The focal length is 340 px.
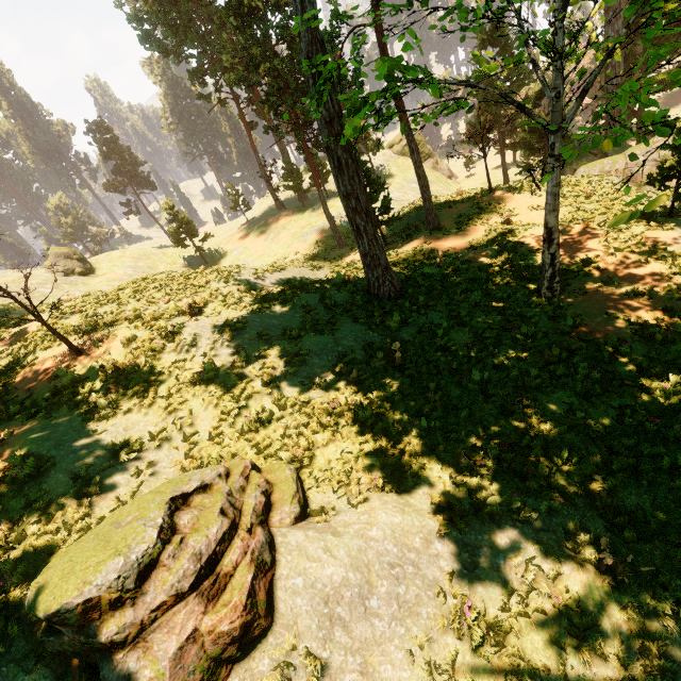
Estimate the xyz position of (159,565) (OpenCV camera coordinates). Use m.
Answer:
(-2.24, 2.78, 4.21)

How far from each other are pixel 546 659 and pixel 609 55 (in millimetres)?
11324

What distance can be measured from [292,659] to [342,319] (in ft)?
29.6

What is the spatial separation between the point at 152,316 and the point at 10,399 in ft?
14.7

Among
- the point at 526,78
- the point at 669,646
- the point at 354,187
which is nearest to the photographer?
the point at 669,646

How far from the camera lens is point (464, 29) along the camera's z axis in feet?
15.6

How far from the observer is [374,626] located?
4996mm

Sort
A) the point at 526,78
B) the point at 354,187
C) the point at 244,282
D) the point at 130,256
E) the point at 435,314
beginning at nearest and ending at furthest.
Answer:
1. the point at 354,187
2. the point at 435,314
3. the point at 244,282
4. the point at 526,78
5. the point at 130,256

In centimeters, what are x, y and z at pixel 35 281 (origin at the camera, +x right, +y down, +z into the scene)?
(-3047, -590, 3403)

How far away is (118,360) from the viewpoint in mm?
9633

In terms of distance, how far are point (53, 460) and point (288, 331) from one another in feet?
21.1

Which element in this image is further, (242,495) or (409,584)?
(242,495)

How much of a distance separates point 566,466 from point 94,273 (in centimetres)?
4775

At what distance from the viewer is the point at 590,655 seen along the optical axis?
4.86m

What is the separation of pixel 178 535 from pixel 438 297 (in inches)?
423

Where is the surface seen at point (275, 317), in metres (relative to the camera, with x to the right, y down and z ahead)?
(-2.31, -0.81, 12.03)

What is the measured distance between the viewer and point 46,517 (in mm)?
6340

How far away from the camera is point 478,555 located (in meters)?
5.61

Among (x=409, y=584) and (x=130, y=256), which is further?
(x=130, y=256)

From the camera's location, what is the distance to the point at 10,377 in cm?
1107

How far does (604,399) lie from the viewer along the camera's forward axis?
300 inches

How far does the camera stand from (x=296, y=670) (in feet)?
14.9

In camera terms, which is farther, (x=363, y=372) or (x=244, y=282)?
(x=244, y=282)
